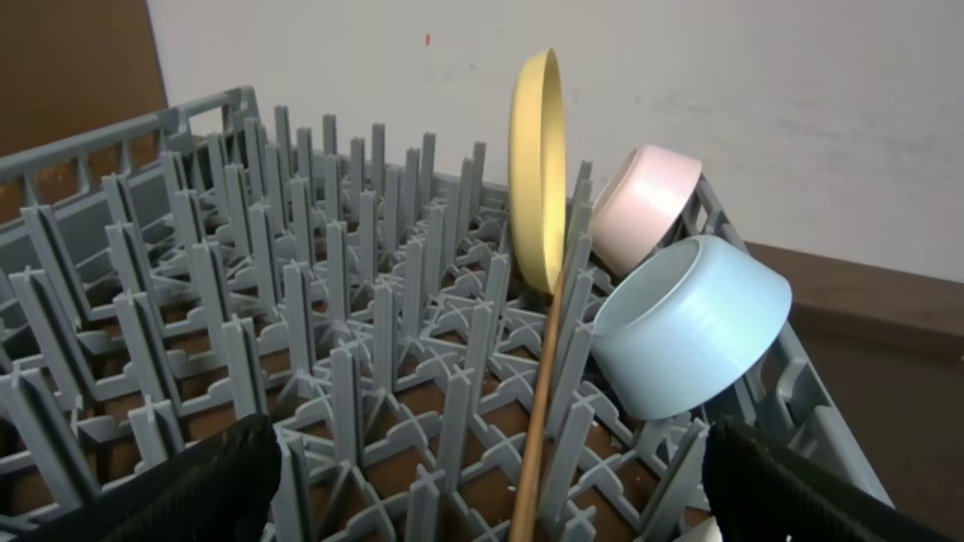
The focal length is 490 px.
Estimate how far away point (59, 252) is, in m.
0.299
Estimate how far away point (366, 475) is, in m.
0.261
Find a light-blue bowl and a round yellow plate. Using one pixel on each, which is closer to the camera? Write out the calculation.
Light-blue bowl: at (690, 318), depth ~ 24.1 cm
Round yellow plate: at (536, 136), depth ~ 29.4 cm
Compare the depths: 24.1 < 29.4
Closer to the camera: light-blue bowl
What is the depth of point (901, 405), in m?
0.368
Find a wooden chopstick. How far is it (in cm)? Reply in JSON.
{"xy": [527, 496], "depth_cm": 22.9}
